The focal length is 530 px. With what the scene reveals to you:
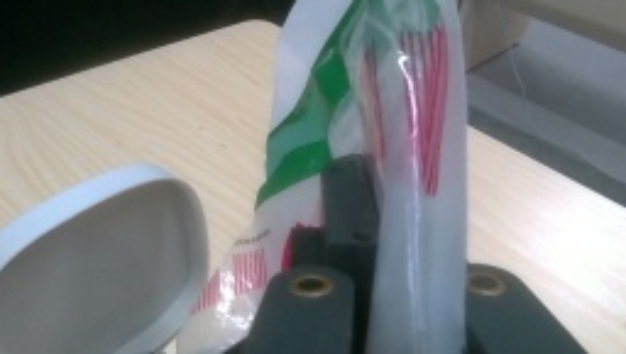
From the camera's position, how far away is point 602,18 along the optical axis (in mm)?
1457

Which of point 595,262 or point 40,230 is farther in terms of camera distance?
point 595,262

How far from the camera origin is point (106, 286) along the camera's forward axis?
0.561ft

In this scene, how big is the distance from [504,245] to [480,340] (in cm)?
36.5

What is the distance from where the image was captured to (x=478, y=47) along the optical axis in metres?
1.862

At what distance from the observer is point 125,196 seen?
15.6cm

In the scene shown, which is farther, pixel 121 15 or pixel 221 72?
pixel 121 15

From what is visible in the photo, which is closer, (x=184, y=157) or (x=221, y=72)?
(x=184, y=157)

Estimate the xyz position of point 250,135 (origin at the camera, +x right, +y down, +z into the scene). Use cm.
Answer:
(-5.6, -3.7, 47.5)

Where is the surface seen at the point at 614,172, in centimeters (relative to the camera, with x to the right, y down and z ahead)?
(89.9, -1.5, 157.4)

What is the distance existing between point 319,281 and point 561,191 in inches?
17.38

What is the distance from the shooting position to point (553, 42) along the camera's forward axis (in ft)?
7.254

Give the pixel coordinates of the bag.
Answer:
(385,62)

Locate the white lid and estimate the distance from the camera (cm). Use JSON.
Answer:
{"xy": [91, 281], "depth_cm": 16.4}

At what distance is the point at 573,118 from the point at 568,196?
4.923ft

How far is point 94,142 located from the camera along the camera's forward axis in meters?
0.449

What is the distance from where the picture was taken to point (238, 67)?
564mm

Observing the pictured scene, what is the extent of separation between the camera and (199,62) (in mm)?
566

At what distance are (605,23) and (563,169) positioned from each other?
16.82 inches
